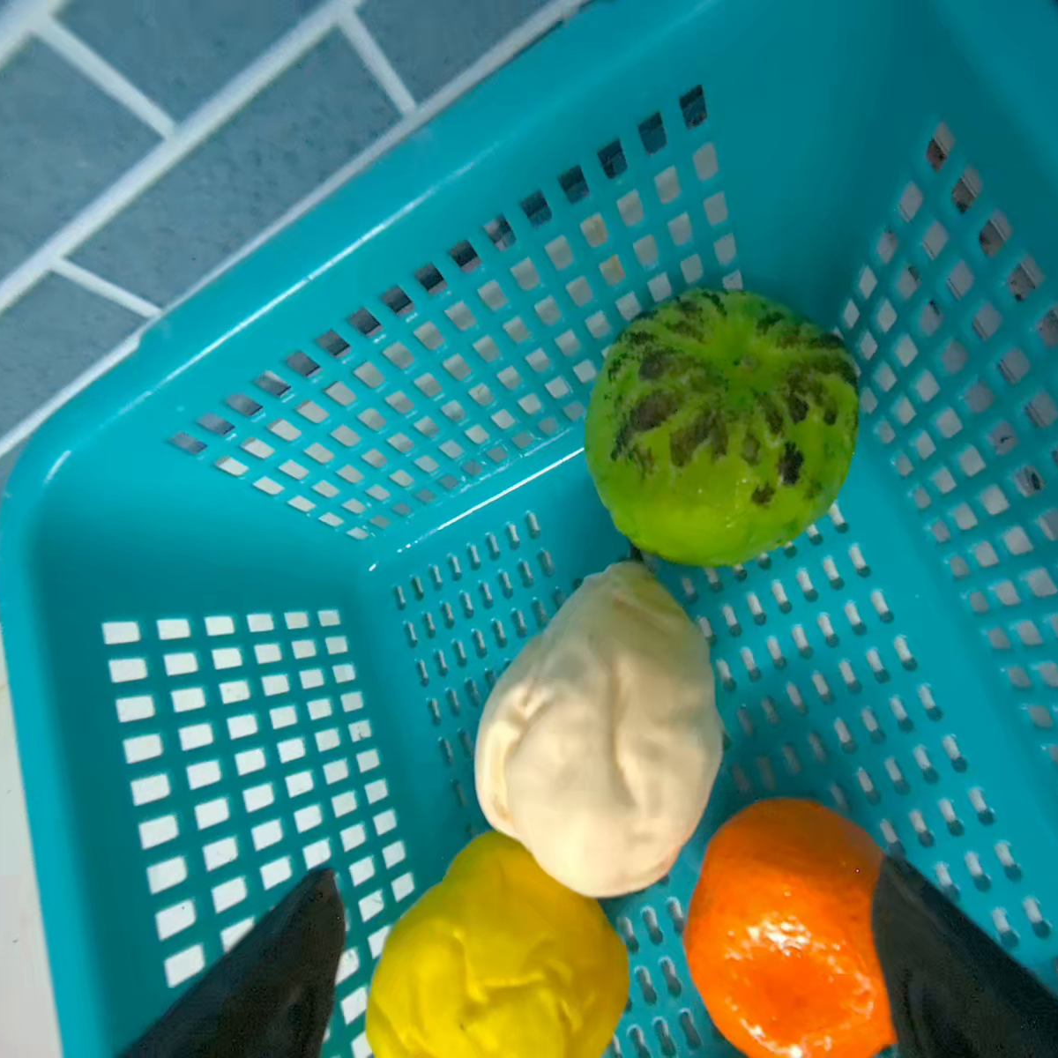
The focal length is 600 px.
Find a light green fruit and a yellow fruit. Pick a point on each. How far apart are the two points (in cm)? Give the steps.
Light green fruit: pixel (721, 426), depth ≈ 14.0 cm
Yellow fruit: pixel (498, 951), depth ≈ 15.2 cm
Offset across the image ≈ 13.4 cm
Depth offset = 15.2 - 14.0 = 1.2 cm
Distance = √(offset across the image² + depth offset²) = √(13.4² + 1.2²) = 13.5 cm
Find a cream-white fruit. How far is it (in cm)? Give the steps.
Pixel: (598, 733)
Edge pixels: (524, 845), (702, 634)
Span in pixels = √((702 - 524)² + (845 - 634)²) = 276 px
Actual span ≈ 7.0 cm
Depth = focal length · actual span / span in pixels = 600 · 7.0 / 276 = 15.2 cm
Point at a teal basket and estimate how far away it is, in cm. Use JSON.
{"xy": [249, 733], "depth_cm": 18.7}
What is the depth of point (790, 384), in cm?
14.5
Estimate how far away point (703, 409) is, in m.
0.141
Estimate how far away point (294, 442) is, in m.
0.183
